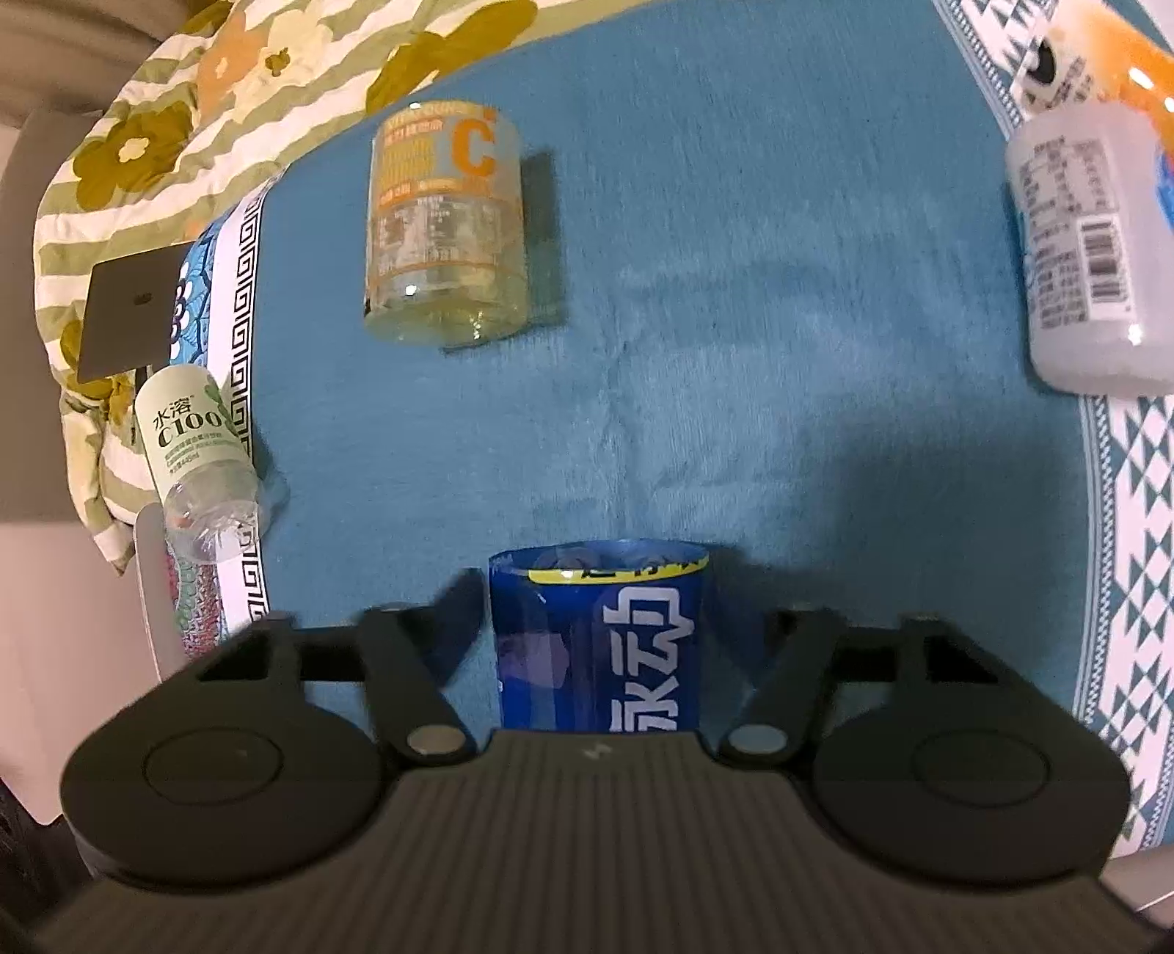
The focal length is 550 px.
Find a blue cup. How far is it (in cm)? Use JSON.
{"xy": [599, 646], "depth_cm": 11.6}
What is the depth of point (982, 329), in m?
0.140
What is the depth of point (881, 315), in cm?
15.4
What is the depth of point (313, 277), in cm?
25.6
